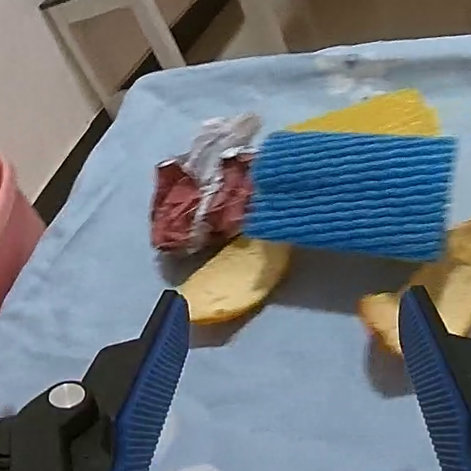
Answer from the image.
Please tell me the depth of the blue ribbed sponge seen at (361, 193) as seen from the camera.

20.0 centimeters

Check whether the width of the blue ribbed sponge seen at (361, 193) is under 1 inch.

no

